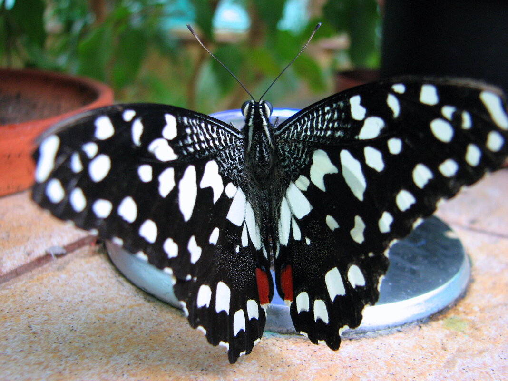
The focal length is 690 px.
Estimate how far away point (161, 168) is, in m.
0.112
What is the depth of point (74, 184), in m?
0.105
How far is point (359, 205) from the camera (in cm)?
12.0
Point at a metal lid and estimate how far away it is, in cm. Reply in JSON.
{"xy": [401, 289], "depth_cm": 13.7}
